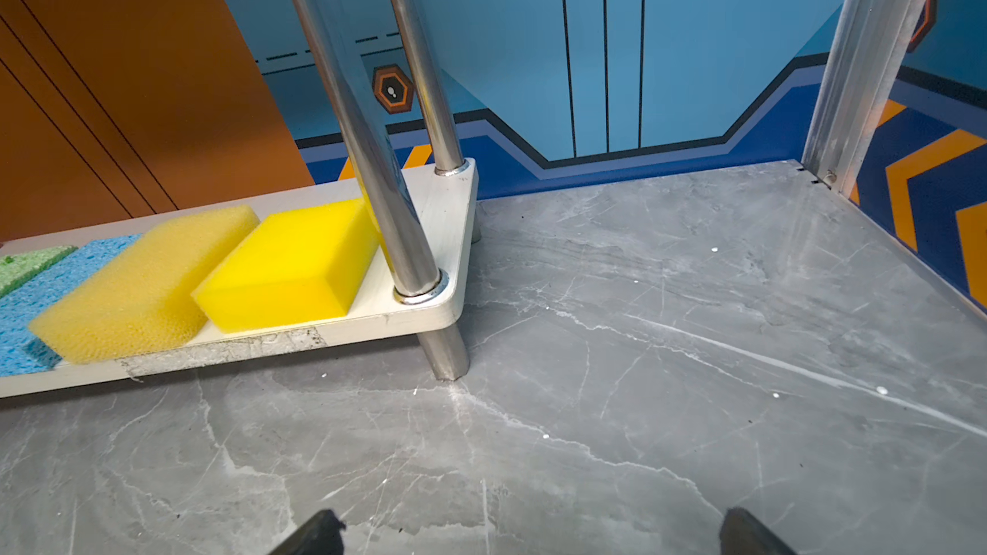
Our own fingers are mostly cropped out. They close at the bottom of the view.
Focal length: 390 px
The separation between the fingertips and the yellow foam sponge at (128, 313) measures 23 cm.
